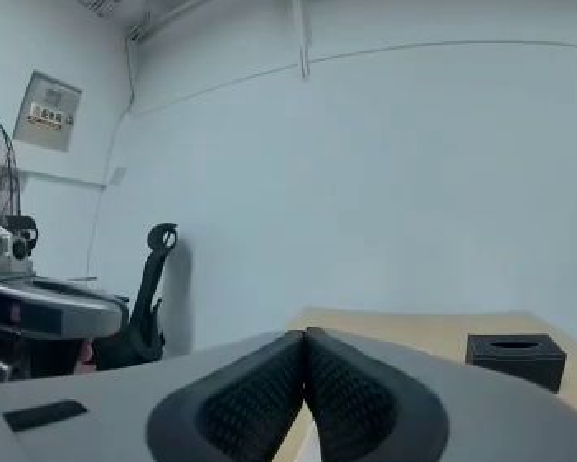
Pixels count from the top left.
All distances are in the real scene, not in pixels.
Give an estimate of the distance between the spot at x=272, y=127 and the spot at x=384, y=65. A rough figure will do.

0.7 metres.

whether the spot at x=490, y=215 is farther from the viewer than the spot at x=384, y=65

No.

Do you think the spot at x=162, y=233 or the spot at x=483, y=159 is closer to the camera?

The spot at x=483, y=159.

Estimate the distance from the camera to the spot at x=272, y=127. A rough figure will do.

1.3 metres.

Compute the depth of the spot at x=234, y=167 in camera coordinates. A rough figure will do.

1.4 metres.

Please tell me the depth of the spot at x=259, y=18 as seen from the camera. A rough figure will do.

1.4 metres.

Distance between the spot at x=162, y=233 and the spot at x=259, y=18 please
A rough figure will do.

1.6 metres.

